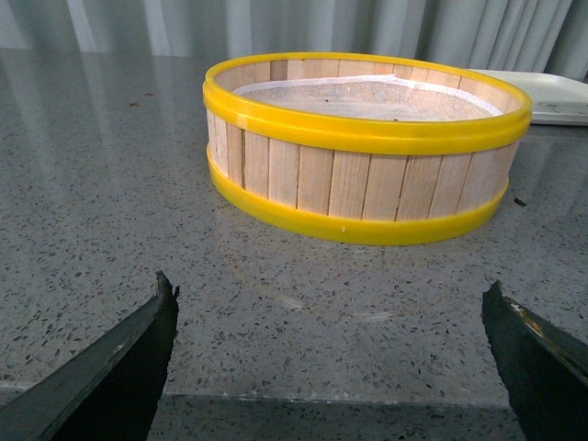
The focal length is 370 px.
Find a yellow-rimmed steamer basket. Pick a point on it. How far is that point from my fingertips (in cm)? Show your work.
Where the fingertips would meet: at (325, 303), depth: about 10.2 cm
Yellow-rimmed steamer basket: at (325, 176), depth: about 18.2 cm
Forward = object depth - fingertip depth = 18.2 - 10.2 = 8.0 cm
Right of the fingertips: about 0.7 cm
Down from the fingertips: about -4.6 cm
Total distance = sqrt(forward^2 + right^2 + down^2) = sqrt(8.0^2 + 0.7^2 + (-4.6)^2) = 9.3 cm
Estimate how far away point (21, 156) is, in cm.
28.1
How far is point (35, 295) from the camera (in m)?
0.157
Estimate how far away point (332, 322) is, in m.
0.152
